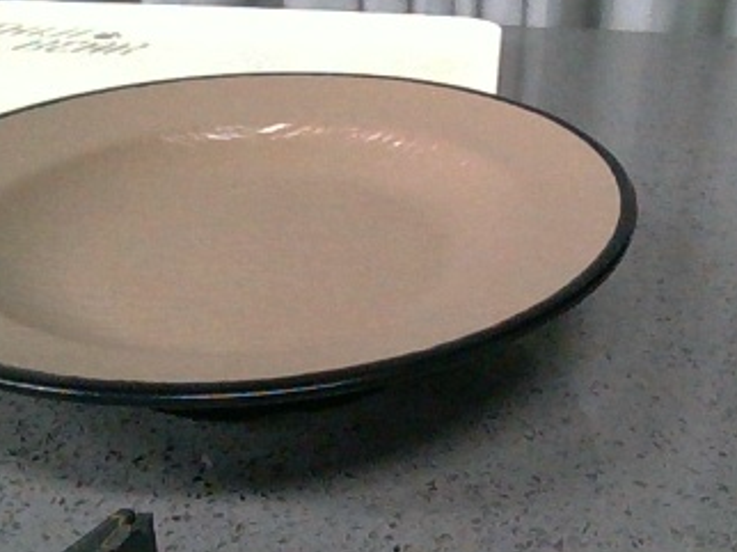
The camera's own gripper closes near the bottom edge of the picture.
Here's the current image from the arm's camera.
How far are the pincers' tips from the beige plate near x=232, y=241? Answer: 22 centimetres
